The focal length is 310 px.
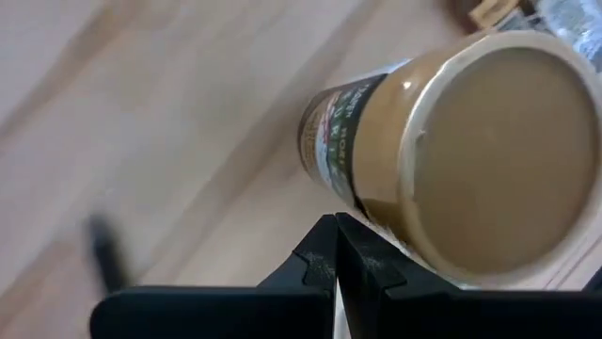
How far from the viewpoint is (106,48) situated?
0.14 m

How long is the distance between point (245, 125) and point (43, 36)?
97mm

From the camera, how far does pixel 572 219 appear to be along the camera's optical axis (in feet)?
0.28

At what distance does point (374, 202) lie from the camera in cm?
8.8

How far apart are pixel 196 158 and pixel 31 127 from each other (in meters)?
0.07

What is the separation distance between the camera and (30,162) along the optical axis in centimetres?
14.3

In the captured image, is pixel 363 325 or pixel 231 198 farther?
pixel 231 198

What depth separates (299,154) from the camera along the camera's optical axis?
0.17 meters

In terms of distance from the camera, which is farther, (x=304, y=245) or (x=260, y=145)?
(x=260, y=145)

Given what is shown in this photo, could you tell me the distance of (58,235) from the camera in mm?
151

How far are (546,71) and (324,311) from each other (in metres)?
0.08

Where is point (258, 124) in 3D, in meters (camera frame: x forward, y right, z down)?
(0.163, -0.024, -0.025)

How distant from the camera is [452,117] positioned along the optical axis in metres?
0.07

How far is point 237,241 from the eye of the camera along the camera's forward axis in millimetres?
173

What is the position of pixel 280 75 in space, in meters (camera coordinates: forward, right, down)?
(0.161, -0.012, -0.051)
